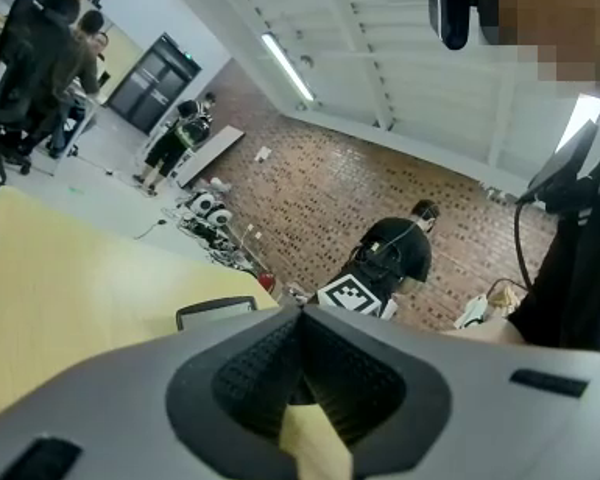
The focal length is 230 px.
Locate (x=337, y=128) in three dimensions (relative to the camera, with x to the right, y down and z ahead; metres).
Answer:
(0.539, -1.549, 3.027)

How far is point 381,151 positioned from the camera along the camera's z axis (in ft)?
9.33

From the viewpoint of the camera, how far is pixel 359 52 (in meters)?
1.71

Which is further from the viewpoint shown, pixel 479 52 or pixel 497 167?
pixel 497 167

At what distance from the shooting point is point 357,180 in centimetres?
293.1

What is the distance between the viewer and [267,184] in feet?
11.63

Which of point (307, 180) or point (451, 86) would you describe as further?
point (307, 180)

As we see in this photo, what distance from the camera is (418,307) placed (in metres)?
2.29

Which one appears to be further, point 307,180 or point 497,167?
point 307,180

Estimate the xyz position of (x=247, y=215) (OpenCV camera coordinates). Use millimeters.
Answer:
(-813, -356, 3548)

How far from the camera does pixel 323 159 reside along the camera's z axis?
321.8cm

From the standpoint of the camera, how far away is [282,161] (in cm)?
351.4

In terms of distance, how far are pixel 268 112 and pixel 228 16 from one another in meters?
1.96

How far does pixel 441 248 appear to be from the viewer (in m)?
2.33

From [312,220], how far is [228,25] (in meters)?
2.83

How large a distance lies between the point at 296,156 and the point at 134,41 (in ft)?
13.39

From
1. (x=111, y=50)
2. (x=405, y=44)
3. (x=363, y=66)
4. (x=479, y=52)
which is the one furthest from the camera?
(x=111, y=50)

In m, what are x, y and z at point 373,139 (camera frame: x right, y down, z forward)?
(0.956, -1.261, 2.753)

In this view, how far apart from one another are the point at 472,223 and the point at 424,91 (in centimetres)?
146.8

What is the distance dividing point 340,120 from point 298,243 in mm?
1830

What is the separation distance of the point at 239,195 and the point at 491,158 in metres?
3.46

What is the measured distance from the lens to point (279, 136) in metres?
3.65

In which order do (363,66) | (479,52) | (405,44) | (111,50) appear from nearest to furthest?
(479,52) → (405,44) → (363,66) → (111,50)
